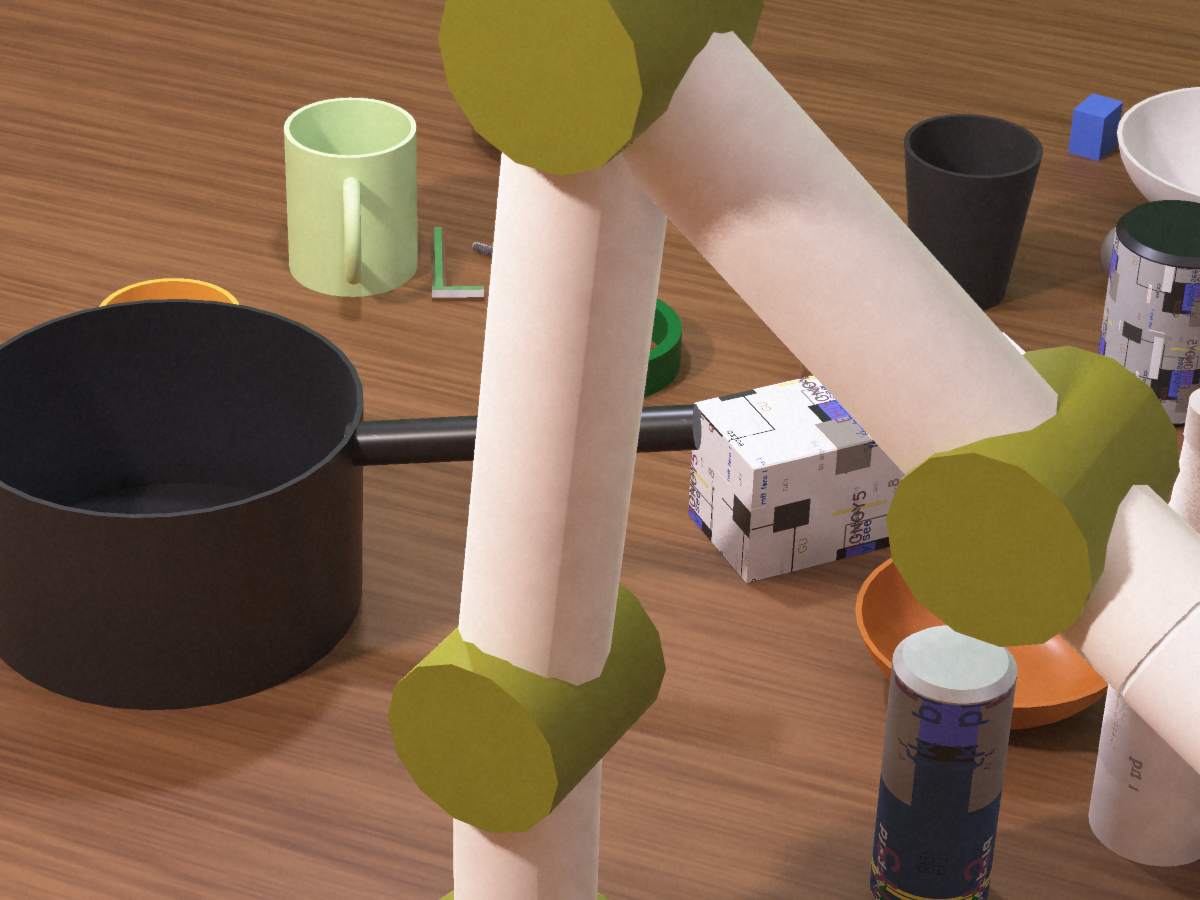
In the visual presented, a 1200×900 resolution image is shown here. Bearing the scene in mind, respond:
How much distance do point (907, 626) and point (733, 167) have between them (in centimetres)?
53.5

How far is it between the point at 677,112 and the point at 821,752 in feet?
1.673

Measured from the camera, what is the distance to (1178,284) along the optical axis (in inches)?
61.99

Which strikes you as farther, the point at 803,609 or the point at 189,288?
the point at 189,288

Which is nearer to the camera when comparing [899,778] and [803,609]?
[899,778]

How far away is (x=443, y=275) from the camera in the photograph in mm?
1739

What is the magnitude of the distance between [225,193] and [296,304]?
0.487ft

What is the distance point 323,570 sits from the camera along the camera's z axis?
1.402 m

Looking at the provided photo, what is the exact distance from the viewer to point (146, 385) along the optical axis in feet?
4.972

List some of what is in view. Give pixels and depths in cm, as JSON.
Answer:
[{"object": "block", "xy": [1095, 127], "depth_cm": 189.0}, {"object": "mug", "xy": [351, 196], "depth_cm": 166.7}]

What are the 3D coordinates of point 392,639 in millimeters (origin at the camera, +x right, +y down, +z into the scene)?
(-104, 95, 1445)

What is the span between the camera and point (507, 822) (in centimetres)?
111.5

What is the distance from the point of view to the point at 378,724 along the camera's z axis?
4.555ft

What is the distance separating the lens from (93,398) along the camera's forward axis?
1508mm

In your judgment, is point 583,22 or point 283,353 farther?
point 283,353

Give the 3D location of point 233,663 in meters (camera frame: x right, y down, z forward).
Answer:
(-0.177, 0.103, 1.389)

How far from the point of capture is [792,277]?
0.966m

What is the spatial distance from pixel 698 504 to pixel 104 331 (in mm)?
324
